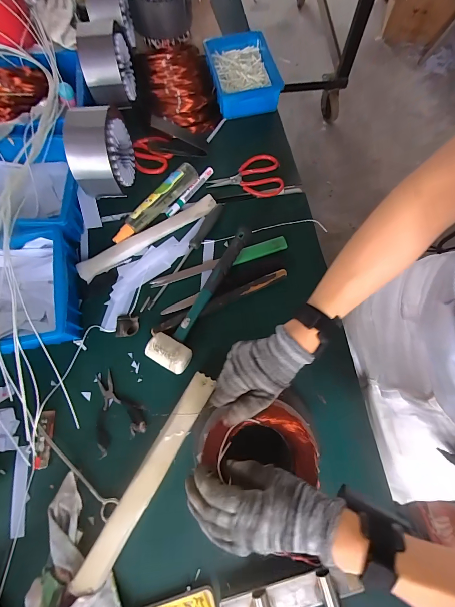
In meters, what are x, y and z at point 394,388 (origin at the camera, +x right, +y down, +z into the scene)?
(0.238, 0.121, 0.416)

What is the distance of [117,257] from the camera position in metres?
0.57

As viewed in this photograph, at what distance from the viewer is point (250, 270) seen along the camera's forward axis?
560 mm

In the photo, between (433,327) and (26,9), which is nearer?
(433,327)

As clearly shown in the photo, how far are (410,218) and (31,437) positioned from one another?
0.62 m

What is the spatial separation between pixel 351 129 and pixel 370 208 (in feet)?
1.85

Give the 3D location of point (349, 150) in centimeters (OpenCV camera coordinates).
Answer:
(66.2, -83.3, 158.5)

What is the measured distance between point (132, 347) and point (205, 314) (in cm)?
14.5

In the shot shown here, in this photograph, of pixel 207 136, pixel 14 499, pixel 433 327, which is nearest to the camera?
pixel 433 327

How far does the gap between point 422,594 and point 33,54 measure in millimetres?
1005

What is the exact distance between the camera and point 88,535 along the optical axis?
44.2 centimetres

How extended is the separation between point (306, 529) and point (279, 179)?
22.65 inches

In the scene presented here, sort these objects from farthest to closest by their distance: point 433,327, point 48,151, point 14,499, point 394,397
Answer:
point 48,151 → point 14,499 → point 394,397 → point 433,327

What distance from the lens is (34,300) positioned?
50.4cm

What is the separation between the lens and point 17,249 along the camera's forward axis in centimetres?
52.8

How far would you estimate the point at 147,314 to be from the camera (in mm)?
535

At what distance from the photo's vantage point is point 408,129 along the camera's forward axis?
161.5 centimetres

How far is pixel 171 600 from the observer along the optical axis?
16.26 inches

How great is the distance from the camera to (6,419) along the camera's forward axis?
0.48m

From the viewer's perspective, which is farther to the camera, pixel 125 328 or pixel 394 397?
pixel 125 328

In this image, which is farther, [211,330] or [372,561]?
[211,330]

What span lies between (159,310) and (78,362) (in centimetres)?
17.1

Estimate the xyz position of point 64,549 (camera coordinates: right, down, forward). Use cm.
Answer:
(-23.5, 35.4, 42.0)
